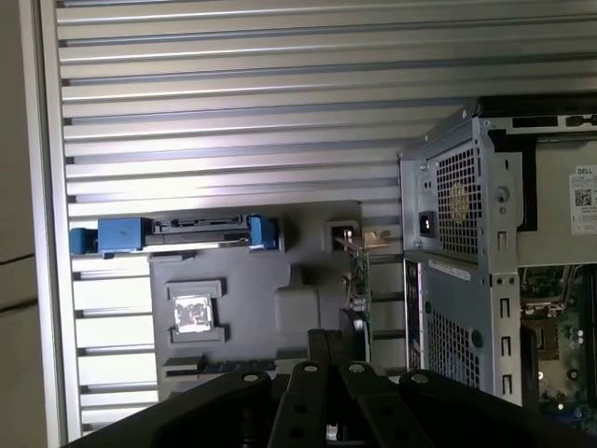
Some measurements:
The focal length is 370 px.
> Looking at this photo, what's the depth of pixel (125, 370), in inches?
~15.0 in
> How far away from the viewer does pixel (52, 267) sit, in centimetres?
~38.0 cm
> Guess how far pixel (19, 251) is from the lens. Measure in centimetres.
~118.1 cm
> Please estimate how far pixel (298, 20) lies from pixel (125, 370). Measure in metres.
~0.402 m
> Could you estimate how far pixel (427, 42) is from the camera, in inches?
~14.7 in
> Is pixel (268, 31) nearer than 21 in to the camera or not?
yes
